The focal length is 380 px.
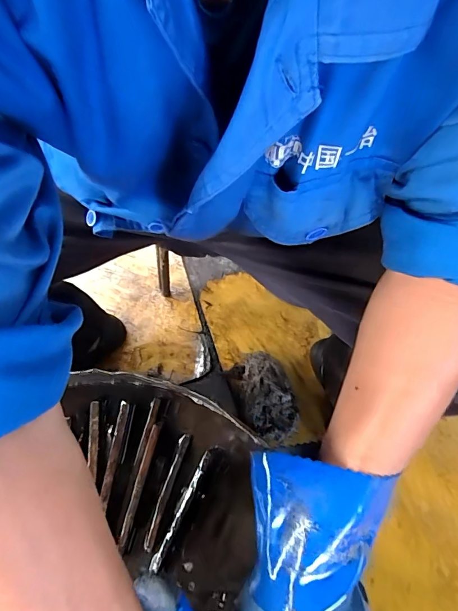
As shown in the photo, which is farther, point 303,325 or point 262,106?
point 303,325

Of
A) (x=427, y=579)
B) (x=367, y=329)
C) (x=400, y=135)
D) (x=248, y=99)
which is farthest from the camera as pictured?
(x=427, y=579)

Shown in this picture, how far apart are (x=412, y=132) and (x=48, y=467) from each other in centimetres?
30.5

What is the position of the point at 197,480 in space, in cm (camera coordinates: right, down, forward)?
(-3.4, 18.9, 41.4)

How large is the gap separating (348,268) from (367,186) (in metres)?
0.132

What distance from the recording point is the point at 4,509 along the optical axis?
196mm

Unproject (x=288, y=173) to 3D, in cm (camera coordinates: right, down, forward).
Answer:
(4.3, -9.5, 27.5)

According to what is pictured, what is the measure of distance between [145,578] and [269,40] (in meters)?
0.388

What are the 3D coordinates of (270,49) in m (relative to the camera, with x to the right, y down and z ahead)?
(0.019, -0.116, 0.173)

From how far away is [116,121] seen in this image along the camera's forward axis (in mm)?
250

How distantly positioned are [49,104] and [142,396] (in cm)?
34.1

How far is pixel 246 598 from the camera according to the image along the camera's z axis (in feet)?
0.983

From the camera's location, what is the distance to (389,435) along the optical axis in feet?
0.928

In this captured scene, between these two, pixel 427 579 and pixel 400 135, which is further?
pixel 427 579

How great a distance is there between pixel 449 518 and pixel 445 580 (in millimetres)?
108

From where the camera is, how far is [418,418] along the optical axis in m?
0.283

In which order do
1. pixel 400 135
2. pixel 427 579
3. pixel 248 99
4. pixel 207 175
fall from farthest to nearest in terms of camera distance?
pixel 427 579, pixel 400 135, pixel 207 175, pixel 248 99

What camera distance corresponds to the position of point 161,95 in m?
0.235

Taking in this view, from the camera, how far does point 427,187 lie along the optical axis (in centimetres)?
25.7

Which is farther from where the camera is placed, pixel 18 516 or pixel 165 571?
pixel 165 571

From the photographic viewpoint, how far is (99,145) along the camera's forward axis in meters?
0.271

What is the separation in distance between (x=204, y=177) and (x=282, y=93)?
0.211 ft

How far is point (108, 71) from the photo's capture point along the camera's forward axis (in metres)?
0.218
